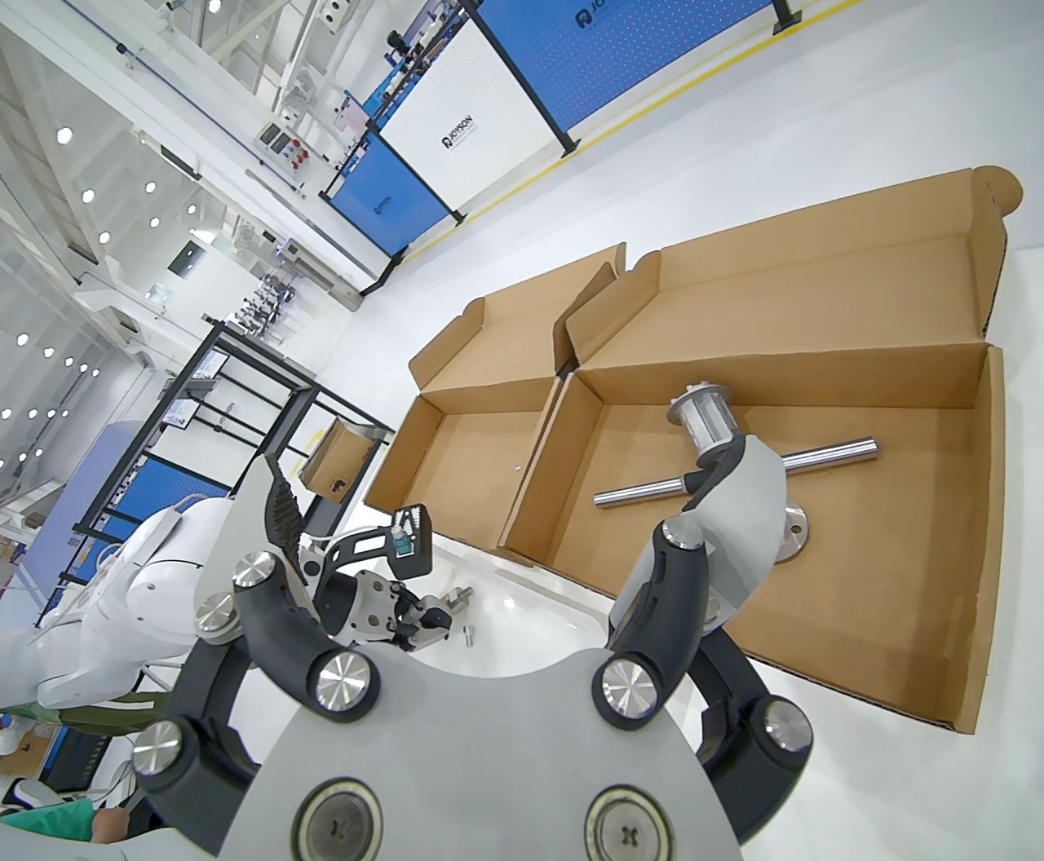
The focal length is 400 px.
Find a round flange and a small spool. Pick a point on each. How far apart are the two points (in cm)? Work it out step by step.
Round flange: at (795, 533), depth ≈ 28.6 cm
Small spool: at (701, 411), depth ≈ 34.5 cm
Offset across the image ≈ 10.2 cm
Depth offset = 34.5 − 28.6 = 5.9 cm
Total distance = √(offset across the image² + depth offset²) = √(10.2² + 5.9²) = 11.8 cm
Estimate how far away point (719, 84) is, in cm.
201.8
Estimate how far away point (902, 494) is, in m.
0.26
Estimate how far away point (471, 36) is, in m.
2.48
